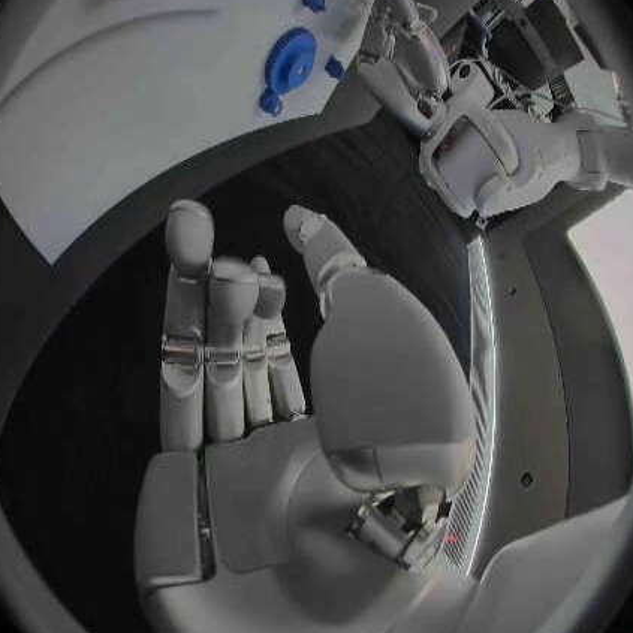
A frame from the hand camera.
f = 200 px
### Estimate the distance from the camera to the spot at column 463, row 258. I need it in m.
1.785 m

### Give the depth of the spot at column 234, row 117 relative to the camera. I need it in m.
0.158 m

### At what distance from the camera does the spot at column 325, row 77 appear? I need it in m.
0.207 m

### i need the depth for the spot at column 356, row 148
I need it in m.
1.051 m

